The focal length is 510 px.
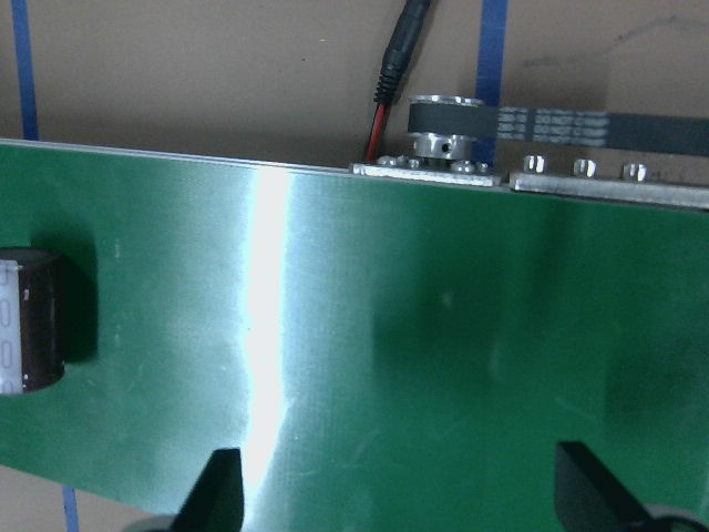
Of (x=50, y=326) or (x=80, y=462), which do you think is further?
(x=80, y=462)

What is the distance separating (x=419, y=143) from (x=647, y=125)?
0.074 meters

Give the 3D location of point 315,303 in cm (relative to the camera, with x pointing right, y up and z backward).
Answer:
(-1.6, -1.4, -18.1)

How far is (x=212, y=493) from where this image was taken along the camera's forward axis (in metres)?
0.119

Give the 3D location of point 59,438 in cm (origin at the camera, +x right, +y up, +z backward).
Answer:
(-13.7, -8.0, -23.1)

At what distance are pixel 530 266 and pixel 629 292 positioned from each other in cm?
2.9

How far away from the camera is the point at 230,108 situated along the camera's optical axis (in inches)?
9.70

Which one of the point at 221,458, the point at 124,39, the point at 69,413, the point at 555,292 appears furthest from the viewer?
the point at 124,39

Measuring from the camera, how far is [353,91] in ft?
0.750

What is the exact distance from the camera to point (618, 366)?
0.157 meters

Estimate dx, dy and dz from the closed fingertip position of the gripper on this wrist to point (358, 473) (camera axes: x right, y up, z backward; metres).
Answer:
(-0.012, -0.018, -0.030)

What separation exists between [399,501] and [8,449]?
0.625ft

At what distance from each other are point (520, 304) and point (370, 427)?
0.070 m

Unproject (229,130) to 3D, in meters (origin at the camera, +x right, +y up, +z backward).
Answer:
(-0.064, 0.064, -0.249)

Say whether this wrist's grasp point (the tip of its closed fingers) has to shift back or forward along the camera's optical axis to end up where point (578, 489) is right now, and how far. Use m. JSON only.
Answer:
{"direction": "back", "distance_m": 0.030}

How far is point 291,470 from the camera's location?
19.8cm

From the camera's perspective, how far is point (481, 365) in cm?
16.9

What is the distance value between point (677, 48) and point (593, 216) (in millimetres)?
97

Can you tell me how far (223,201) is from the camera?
183mm

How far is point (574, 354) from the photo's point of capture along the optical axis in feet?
0.523

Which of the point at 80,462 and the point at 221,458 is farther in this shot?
the point at 80,462

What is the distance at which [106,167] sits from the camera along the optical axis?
0.194 m

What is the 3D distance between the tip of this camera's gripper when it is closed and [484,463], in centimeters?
3.6

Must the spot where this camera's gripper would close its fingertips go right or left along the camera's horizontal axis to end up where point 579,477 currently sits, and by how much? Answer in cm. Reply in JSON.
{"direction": "right", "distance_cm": 4.4}

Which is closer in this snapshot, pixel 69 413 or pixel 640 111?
pixel 640 111

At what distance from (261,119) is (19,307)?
0.128 metres

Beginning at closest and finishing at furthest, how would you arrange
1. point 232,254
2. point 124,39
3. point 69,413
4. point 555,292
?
point 555,292, point 232,254, point 69,413, point 124,39
